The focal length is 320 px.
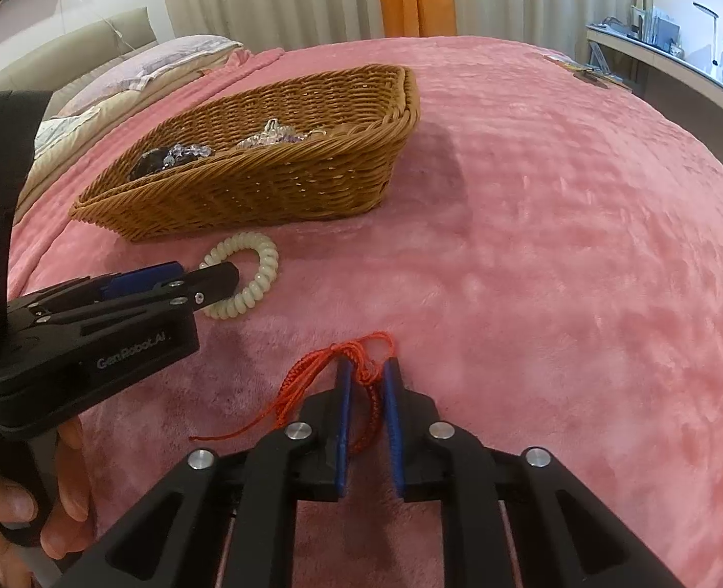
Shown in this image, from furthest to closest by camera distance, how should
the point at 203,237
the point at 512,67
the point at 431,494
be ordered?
1. the point at 512,67
2. the point at 203,237
3. the point at 431,494

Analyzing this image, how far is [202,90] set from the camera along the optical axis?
26.35 inches

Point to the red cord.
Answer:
(297, 381)

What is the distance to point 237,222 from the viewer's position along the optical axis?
19.5 cm

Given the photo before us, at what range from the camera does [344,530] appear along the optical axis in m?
0.084

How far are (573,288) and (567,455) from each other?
82 millimetres

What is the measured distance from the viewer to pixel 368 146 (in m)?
0.127

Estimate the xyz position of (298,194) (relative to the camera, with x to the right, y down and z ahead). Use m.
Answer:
(-0.035, -0.055, 0.165)

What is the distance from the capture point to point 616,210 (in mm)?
162

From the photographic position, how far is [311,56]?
2.559 ft

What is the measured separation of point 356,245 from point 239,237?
0.073 m

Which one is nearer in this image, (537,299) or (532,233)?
(537,299)

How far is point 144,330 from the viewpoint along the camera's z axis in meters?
0.082

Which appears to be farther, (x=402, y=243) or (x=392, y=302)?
(x=402, y=243)

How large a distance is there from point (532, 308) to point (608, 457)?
7.5 cm

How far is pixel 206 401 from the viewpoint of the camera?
122 millimetres

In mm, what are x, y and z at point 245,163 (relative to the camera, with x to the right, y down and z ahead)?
(-56, -62, 134)

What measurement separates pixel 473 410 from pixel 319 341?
70mm
